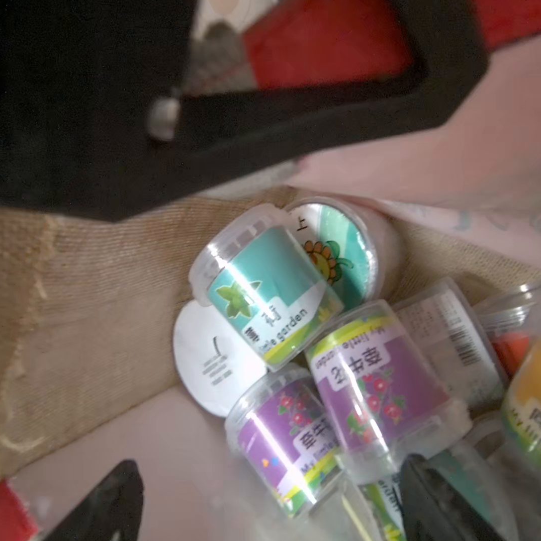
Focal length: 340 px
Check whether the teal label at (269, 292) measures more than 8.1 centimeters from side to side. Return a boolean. False
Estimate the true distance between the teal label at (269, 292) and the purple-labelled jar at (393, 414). 7.6 centimeters.
